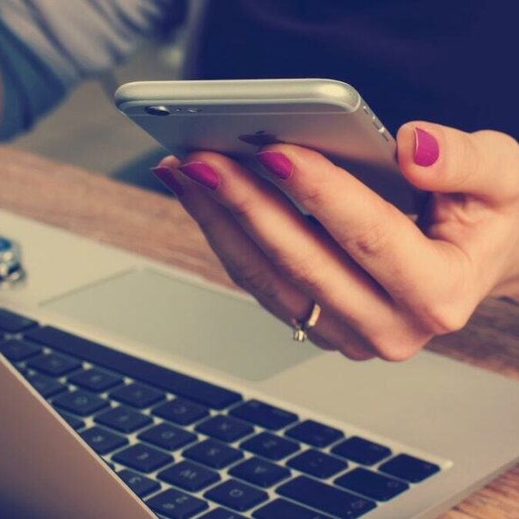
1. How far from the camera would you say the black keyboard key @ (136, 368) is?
0.688 metres.
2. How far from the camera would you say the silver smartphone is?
0.583 metres.
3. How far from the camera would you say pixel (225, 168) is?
0.623 metres.
